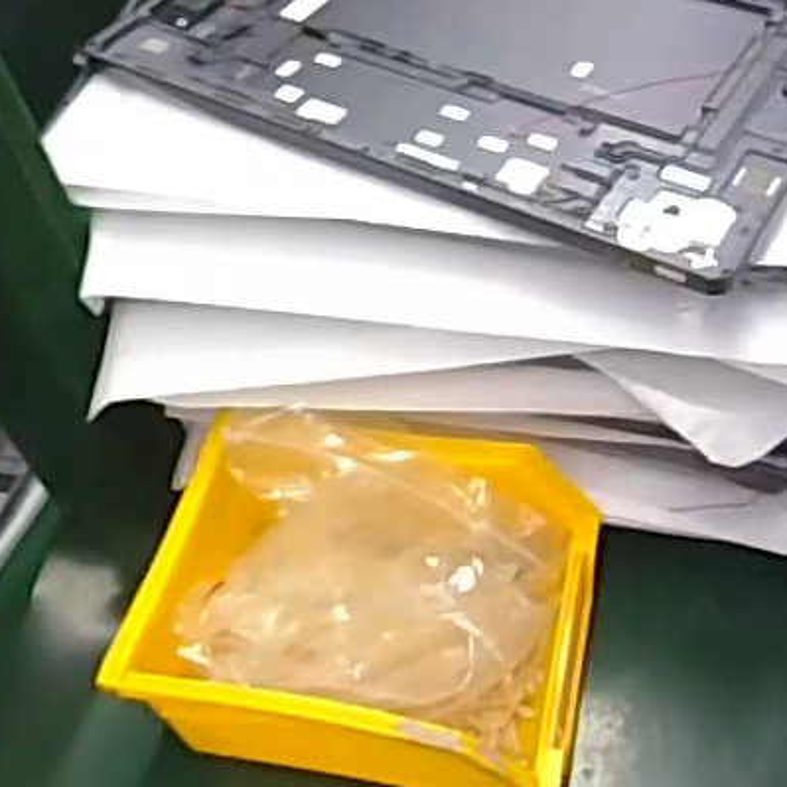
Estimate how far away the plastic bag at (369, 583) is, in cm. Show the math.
Endpoints: (182, 603), (535, 695)
Real size ≈ 12.5 cm
Size in the image = sqrt((535 - 182)^2 + (695 - 603)^2) = 365 px
Focal length ≈ 1110 px
Distance = focal length * real size / size in the image = 1110 * 12.5 / 365 = 38.0 cm
